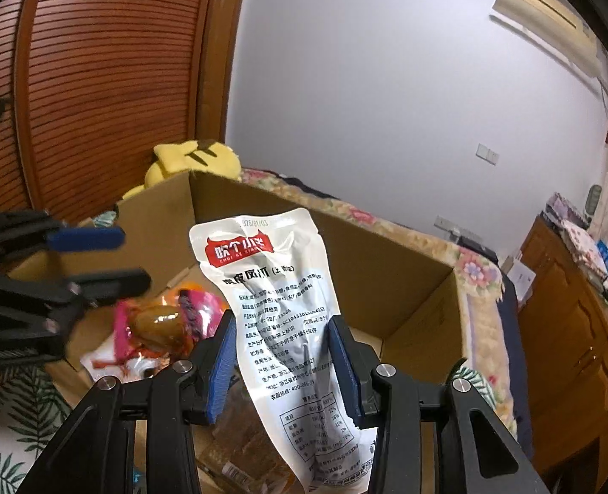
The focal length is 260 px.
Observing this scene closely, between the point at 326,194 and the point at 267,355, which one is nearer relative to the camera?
the point at 267,355

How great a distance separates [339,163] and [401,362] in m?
1.778

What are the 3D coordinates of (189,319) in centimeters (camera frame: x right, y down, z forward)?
(-9.6, 6.2, 20.1)

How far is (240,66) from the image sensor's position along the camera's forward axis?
165.3cm

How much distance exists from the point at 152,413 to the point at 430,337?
209 mm

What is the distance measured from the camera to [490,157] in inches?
53.95

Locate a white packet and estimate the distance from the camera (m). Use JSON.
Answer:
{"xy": [286, 325], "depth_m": 0.120}

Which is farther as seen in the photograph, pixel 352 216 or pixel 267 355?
pixel 352 216

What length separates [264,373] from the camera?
107 mm

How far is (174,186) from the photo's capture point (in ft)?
0.849

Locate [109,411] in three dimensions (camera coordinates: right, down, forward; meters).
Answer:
(-0.053, 0.046, 0.046)

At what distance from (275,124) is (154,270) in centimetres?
185.1

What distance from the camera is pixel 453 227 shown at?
173.7 centimetres

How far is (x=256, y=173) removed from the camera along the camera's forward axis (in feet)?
3.968

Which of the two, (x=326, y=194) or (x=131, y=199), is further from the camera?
(x=326, y=194)

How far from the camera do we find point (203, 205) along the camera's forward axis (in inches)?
11.50

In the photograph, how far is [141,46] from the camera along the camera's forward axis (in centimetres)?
53.7

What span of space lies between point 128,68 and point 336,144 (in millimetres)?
1456
